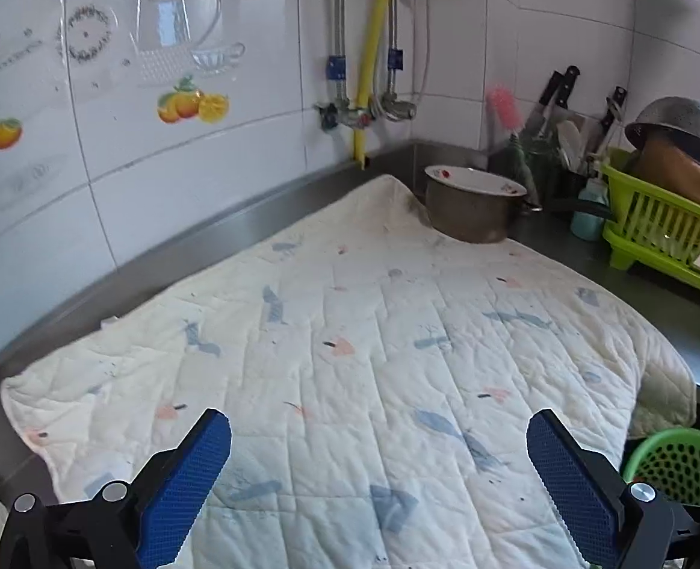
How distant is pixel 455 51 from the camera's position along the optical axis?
60.7 cm

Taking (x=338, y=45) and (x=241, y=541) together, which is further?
(x=338, y=45)

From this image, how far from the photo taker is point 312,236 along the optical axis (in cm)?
58.1

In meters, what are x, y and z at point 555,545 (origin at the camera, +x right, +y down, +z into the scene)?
(0.159, 0.205, 0.205)

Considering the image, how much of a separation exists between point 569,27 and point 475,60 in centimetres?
30.1

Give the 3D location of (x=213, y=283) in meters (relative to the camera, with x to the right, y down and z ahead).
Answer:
(-0.177, -0.003, 0.458)

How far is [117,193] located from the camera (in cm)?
34.5

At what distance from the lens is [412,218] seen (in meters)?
0.683

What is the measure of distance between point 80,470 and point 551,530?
437 millimetres

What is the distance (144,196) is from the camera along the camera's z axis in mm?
376

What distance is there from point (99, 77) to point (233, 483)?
16.41 inches

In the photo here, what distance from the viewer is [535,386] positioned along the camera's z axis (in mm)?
344

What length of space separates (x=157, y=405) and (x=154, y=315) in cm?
10.3

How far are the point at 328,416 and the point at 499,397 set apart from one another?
172 millimetres

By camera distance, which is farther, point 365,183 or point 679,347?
point 365,183

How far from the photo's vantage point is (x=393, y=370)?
1.247 ft

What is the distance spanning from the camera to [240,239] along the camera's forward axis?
0.482 m

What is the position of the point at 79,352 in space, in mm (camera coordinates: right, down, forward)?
(-288, 65, 312)

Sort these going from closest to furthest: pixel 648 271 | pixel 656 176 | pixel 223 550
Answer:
pixel 223 550 < pixel 656 176 < pixel 648 271

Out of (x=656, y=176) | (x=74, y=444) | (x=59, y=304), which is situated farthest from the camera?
(x=656, y=176)

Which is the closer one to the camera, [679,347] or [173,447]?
[173,447]

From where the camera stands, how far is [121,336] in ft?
1.152

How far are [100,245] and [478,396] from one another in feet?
1.438
